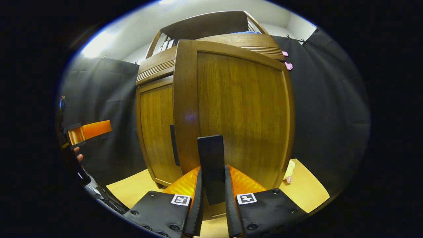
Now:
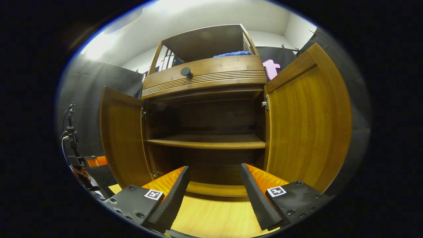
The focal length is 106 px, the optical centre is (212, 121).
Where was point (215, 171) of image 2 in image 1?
hidden
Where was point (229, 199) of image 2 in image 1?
hidden
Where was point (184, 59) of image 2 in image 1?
hidden
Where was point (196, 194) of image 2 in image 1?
hidden
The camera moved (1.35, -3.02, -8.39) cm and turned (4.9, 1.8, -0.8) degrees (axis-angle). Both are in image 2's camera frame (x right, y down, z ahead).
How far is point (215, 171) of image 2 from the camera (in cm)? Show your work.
In image 1: hidden, so can't triangulate
Depth by eye ≈ 75.9 cm
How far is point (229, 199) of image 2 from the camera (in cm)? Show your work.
In image 1: hidden, so can't triangulate
Depth by eye ≈ 44.3 cm
